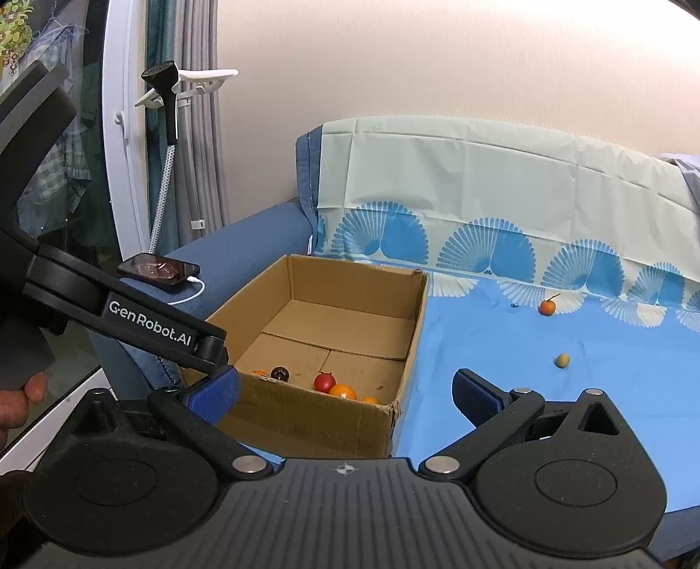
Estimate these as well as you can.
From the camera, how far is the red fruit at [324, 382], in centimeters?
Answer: 43.8 cm
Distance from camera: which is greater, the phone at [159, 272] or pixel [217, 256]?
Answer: pixel [217, 256]
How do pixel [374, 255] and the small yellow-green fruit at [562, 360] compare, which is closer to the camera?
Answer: the small yellow-green fruit at [562, 360]
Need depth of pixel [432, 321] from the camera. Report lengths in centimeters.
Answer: 67.0 cm
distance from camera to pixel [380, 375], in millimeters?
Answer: 487 mm
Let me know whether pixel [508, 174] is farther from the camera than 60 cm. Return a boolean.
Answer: true
